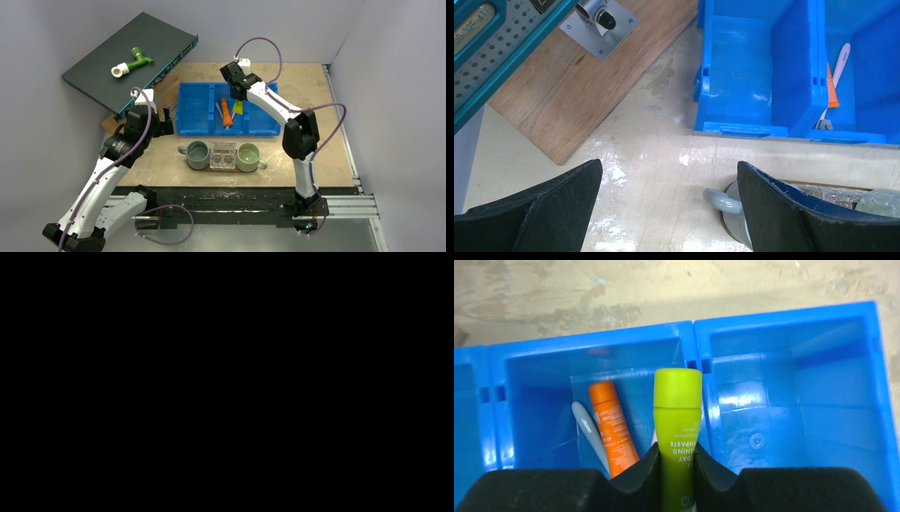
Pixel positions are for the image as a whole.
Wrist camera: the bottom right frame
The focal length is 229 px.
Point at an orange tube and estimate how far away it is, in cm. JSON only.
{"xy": [612, 427], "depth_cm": 24.5}
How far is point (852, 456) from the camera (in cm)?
21.6
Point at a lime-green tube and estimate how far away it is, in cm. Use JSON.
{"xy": [677, 412], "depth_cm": 12.1}
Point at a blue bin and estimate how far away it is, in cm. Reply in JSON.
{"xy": [790, 328], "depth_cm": 19.2}
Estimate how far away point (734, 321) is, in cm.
17.7
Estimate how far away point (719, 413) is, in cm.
17.2
